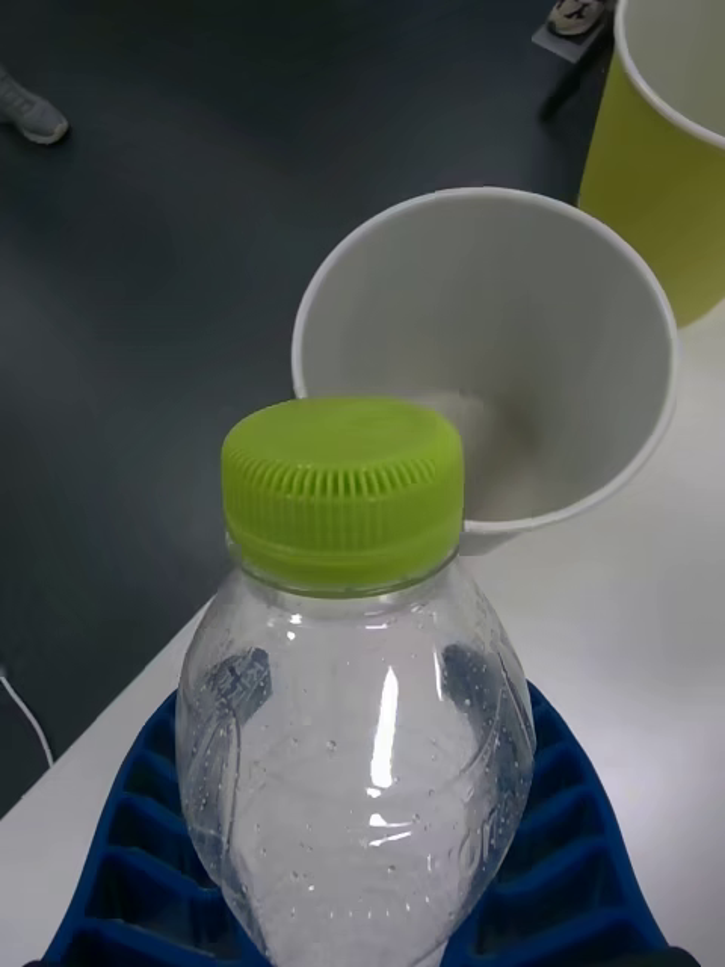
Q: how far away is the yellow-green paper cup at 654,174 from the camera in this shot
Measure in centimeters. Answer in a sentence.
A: The camera sees the yellow-green paper cup at 654,174 at a depth of 39.8 centimeters.
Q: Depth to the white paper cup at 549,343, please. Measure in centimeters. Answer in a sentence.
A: The z-distance from the camera to the white paper cup at 549,343 is 43.5 centimeters.
